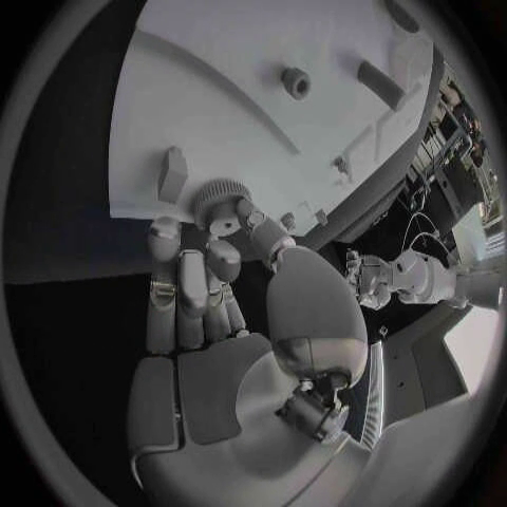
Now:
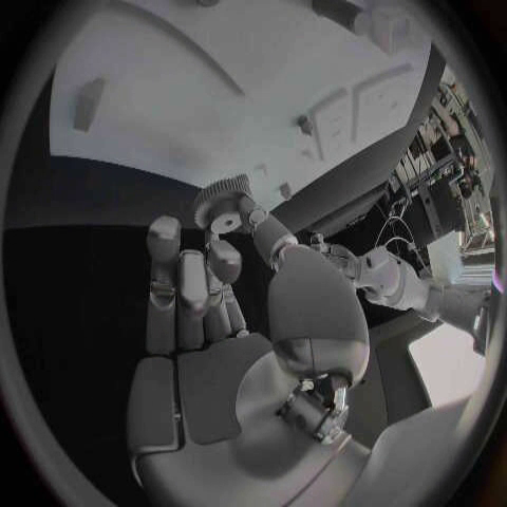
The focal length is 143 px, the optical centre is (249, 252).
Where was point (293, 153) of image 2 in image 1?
[328, 186]
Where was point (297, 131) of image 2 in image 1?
[333, 170]
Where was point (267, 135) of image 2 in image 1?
[311, 178]
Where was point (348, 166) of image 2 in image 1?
[371, 179]
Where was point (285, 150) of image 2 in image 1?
[323, 185]
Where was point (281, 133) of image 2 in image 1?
[321, 174]
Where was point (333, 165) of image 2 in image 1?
[359, 183]
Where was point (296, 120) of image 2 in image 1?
[333, 162]
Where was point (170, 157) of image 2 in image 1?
hidden
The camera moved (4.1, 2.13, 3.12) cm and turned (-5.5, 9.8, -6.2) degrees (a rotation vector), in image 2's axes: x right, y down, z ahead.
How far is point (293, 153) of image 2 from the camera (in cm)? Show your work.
Match in image 1: (328, 186)
Lens distortion: too large to triangulate
Depth ≈ 18.7 cm
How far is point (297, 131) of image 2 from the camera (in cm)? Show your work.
Match in image 1: (333, 170)
Lens distortion: too large to triangulate
Depth ≈ 15.0 cm
